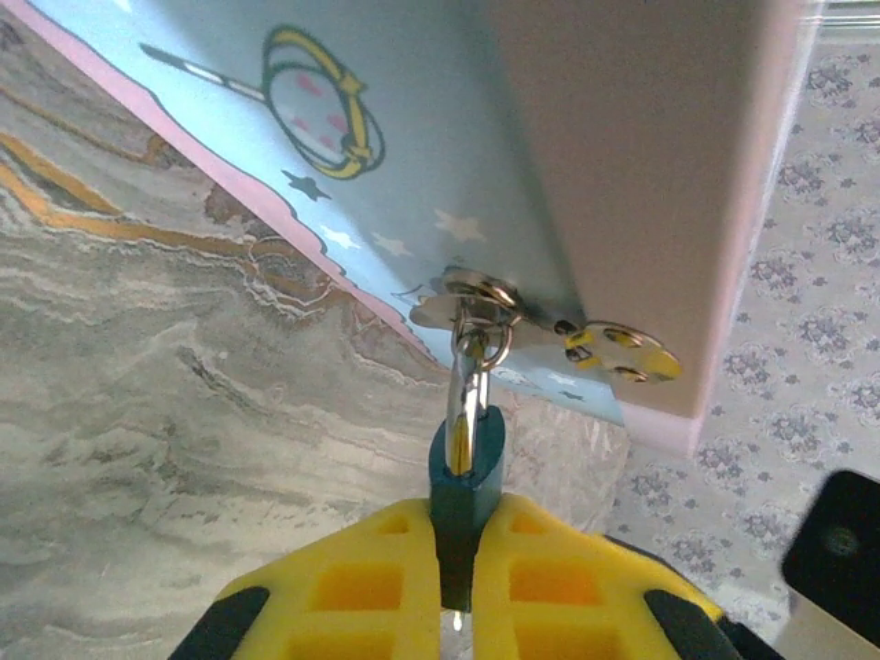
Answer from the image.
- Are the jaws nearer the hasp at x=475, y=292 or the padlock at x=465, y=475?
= padlock
